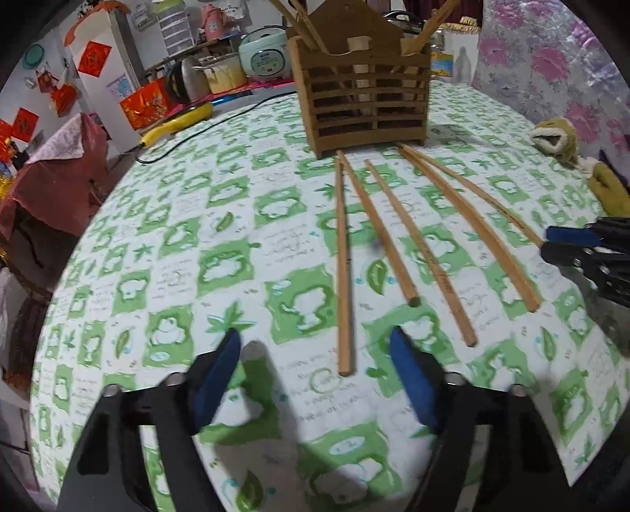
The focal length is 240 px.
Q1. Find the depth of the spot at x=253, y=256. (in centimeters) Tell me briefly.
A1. The depth of the spot at x=253, y=256 is 16.5 cm.

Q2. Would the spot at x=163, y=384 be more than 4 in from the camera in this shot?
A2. no

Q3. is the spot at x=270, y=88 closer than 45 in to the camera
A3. yes

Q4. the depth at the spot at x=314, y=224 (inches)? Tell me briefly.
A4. The estimated depth of the spot at x=314, y=224 from the camera is 7.0 in.

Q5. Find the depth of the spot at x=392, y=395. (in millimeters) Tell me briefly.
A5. The depth of the spot at x=392, y=395 is 101 mm.

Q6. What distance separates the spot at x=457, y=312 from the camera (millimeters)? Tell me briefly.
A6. The spot at x=457, y=312 is at a depth of 122 mm.

